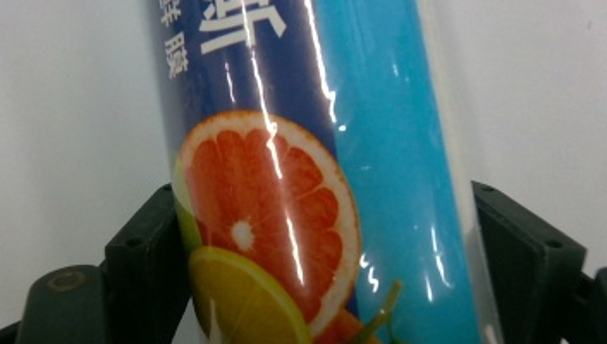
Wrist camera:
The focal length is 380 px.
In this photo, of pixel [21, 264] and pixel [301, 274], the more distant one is pixel [21, 264].
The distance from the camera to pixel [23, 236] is 98 millimetres.
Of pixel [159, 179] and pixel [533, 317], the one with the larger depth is pixel [159, 179].
